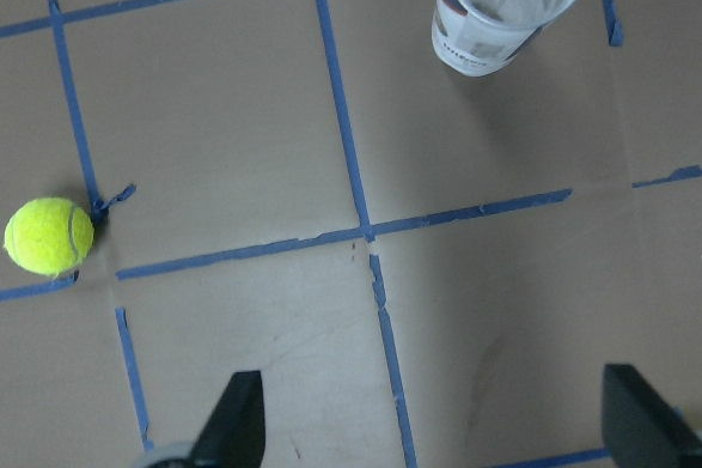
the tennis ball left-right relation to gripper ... Left
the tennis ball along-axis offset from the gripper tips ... 29.4cm
